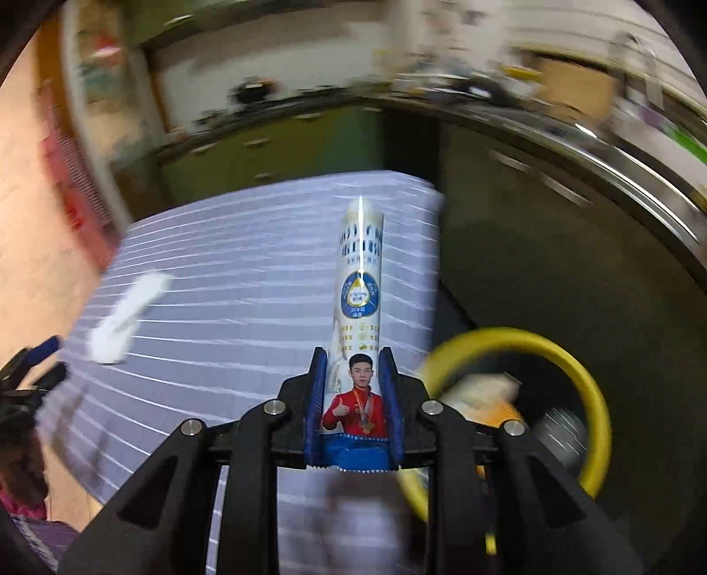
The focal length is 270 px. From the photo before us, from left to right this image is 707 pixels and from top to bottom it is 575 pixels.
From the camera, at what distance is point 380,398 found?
0.089 m

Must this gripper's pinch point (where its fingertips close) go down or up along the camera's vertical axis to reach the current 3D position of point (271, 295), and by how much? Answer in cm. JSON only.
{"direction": "up", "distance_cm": 3.0}

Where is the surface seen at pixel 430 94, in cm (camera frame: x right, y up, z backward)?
(29.4, 71.9, -78.0)

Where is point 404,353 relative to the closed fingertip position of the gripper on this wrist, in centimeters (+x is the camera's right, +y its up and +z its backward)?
(4.5, -1.8, -9.7)

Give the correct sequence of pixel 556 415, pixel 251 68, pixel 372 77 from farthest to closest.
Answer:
pixel 372 77
pixel 251 68
pixel 556 415

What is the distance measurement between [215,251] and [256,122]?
128.1 centimetres

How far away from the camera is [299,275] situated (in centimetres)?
31.3

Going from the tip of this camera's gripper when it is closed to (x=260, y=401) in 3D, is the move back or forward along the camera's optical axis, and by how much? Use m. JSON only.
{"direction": "forward", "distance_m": 0.078}

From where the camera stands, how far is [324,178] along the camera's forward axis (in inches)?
17.75

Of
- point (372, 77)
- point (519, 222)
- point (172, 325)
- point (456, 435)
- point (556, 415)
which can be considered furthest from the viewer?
point (372, 77)

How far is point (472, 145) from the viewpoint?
638 millimetres

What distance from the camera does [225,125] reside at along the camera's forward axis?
1.244 meters

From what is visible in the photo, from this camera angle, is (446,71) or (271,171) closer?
(446,71)

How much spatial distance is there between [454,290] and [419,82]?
104.8cm

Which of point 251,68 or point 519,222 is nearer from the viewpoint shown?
point 519,222

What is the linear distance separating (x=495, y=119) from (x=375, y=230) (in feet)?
2.297

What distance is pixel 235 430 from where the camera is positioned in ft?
0.225

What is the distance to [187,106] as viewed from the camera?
1.355 metres

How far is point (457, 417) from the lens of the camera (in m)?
0.069

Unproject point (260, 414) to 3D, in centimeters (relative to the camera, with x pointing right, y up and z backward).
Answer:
(-2.6, -3.6, -7.1)

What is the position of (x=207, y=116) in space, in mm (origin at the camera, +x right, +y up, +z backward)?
(-883, 1073, -1264)

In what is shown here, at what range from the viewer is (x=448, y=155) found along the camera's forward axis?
0.773m

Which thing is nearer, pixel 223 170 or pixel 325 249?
pixel 325 249

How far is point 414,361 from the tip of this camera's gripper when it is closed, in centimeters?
16.4

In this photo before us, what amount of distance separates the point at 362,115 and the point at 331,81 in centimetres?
60.5

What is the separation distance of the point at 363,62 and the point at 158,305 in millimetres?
2131

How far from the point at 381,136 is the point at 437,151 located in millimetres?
522
